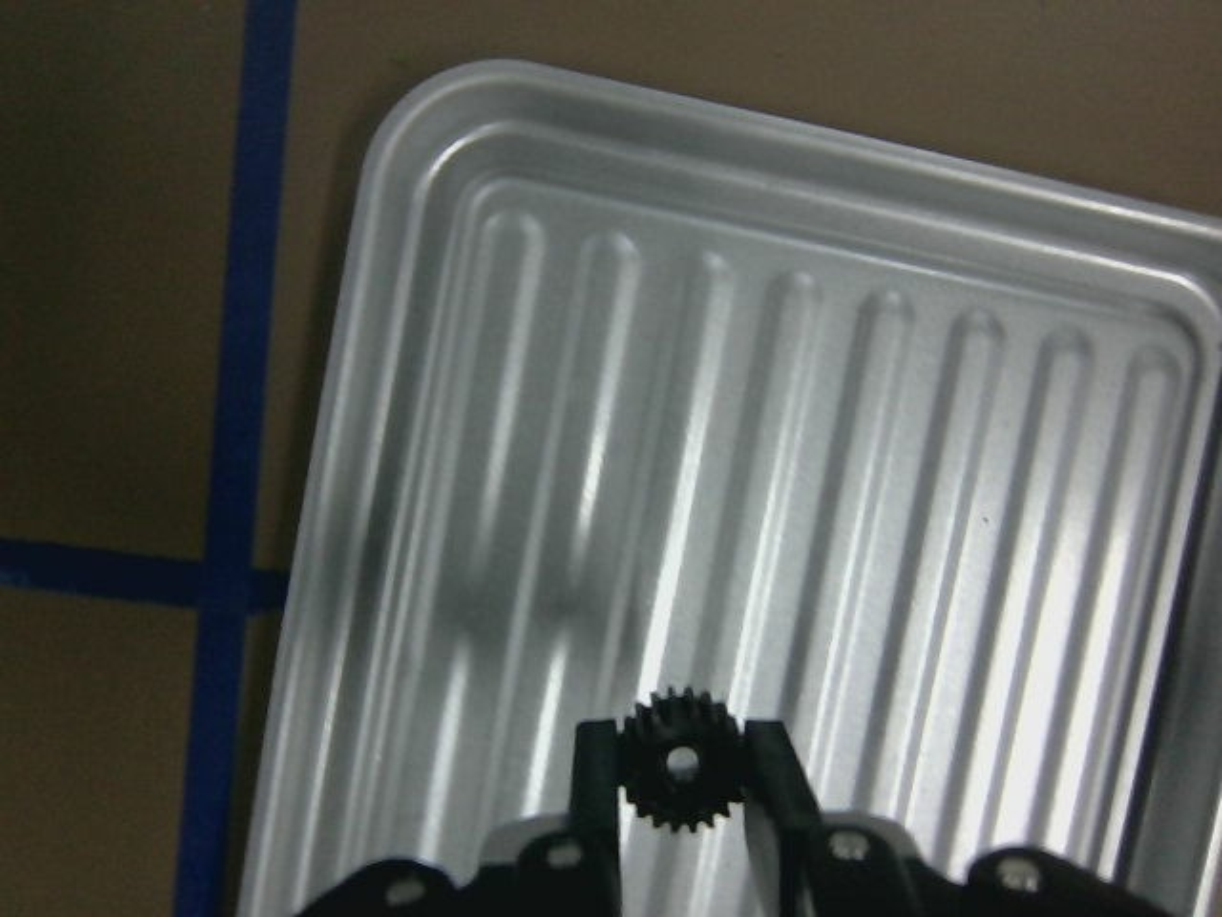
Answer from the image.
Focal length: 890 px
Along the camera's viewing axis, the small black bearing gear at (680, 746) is 14.4cm out.
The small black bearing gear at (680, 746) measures 1.9cm across.
